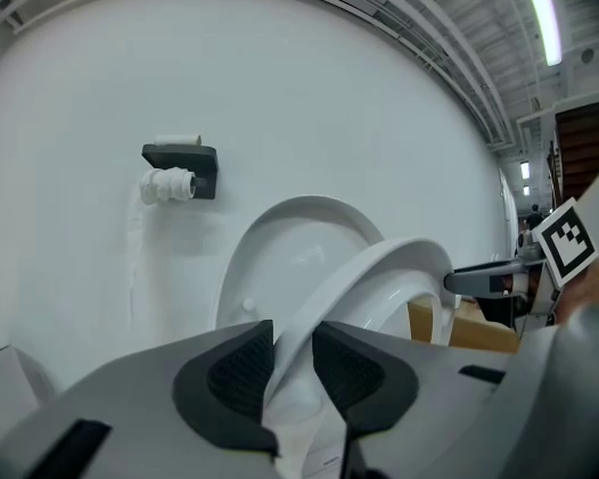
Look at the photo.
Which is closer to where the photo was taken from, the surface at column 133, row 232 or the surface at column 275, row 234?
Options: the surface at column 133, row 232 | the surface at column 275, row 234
the surface at column 275, row 234
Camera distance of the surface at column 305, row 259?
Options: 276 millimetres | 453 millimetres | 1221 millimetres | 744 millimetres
276 millimetres
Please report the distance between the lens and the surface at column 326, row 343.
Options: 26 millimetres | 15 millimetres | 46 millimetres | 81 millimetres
81 millimetres
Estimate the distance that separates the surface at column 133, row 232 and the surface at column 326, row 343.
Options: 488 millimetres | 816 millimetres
488 millimetres
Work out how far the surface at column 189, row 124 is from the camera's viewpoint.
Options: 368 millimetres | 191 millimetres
368 millimetres
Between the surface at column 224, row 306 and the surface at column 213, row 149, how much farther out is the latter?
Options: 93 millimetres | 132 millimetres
132 millimetres
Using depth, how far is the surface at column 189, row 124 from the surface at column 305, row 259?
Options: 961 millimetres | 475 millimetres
475 millimetres
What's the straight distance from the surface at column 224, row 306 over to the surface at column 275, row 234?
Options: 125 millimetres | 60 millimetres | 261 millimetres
125 millimetres
